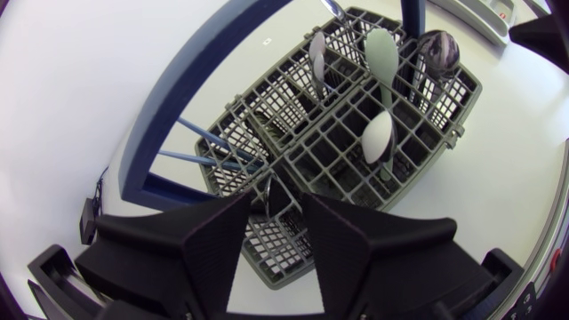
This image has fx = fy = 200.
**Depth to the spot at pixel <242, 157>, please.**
The spot at pixel <242, 157> sits about 15.9 cm away.

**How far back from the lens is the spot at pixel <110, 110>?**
I'd estimate 49.1 cm.

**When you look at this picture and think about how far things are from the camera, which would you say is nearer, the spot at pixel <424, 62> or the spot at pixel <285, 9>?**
The spot at pixel <424, 62> is nearer the lens.

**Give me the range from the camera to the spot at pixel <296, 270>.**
I'd estimate 11.0 cm.

